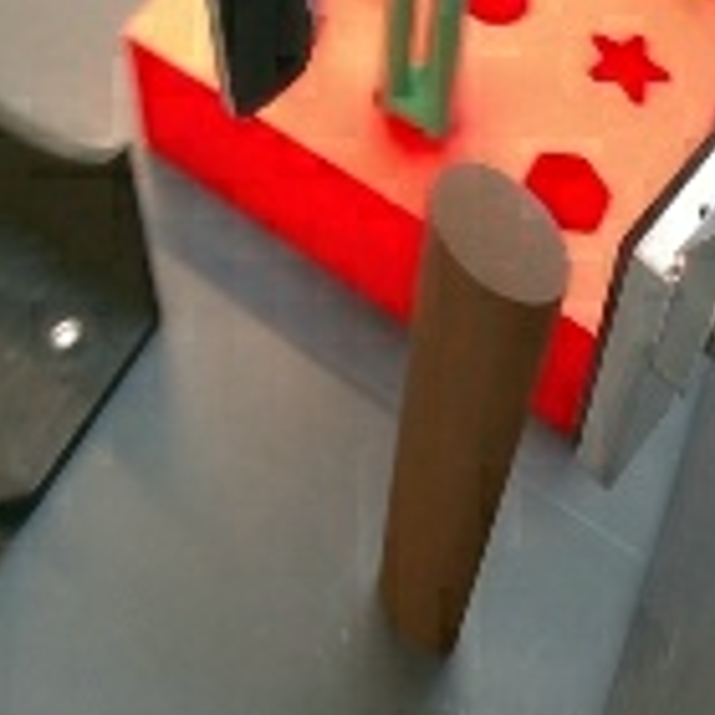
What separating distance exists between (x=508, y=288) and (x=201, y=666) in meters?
0.169

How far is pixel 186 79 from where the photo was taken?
1.104ft

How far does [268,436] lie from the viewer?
1.033 feet

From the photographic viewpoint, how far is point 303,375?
32.8 cm

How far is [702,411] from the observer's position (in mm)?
318

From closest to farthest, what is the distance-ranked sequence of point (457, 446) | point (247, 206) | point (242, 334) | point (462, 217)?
point (462, 217), point (457, 446), point (242, 334), point (247, 206)

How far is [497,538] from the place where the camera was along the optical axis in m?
0.300

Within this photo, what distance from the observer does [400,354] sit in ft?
1.099

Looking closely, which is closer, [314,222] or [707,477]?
[707,477]

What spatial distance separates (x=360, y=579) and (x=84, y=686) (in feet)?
0.322

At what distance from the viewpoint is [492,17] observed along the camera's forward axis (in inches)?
14.11

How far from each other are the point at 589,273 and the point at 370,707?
142mm

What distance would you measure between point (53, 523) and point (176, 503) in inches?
1.74

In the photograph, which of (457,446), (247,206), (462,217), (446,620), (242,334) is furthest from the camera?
(247,206)

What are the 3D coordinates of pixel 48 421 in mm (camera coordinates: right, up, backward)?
(-117, -18, -306)

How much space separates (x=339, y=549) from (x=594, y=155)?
0.157 metres

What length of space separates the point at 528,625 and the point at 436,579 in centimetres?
6.1

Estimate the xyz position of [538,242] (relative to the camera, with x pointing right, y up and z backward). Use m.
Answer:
(0.037, 0.018, -0.164)

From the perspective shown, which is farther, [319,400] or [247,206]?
[247,206]

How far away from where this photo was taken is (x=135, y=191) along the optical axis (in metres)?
0.290

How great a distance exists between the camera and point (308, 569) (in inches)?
11.44

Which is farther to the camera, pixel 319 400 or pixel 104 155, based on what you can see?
pixel 319 400

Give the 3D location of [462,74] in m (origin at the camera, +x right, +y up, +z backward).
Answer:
(0.045, 0.091, -0.340)
